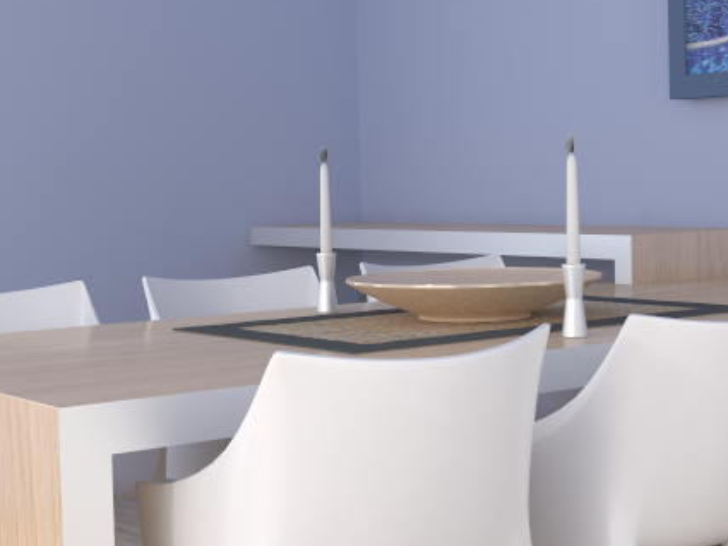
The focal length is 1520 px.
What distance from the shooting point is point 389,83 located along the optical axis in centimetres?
528

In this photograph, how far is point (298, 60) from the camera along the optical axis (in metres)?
5.29

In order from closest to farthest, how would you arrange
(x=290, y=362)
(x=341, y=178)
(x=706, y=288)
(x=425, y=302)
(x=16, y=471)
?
(x=290, y=362) < (x=16, y=471) < (x=425, y=302) < (x=706, y=288) < (x=341, y=178)

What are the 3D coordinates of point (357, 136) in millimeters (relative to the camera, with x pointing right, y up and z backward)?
(-23, 491, -5439)

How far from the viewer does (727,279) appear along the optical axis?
3790 millimetres

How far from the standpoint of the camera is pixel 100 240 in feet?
16.1

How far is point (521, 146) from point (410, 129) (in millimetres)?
587

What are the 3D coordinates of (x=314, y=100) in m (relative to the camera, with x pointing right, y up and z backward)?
(-0.17, 0.61, -5.33)

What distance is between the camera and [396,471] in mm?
1882

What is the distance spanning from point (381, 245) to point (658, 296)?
140cm

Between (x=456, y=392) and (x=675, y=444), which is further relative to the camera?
(x=675, y=444)

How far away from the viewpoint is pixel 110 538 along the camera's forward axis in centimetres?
197

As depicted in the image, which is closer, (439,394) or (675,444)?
(439,394)

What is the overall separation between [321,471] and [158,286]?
5.25 feet

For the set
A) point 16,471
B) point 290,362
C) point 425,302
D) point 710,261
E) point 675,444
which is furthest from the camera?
point 710,261

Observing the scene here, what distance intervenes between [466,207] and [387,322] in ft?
6.94

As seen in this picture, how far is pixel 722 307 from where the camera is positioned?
2.99 m

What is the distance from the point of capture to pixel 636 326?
7.06ft

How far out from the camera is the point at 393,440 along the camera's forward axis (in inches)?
73.6

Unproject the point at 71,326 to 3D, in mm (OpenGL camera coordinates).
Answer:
(-613, -111, -3253)

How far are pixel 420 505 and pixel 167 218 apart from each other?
3.22 m

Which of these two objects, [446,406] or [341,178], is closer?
[446,406]

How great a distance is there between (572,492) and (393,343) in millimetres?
420
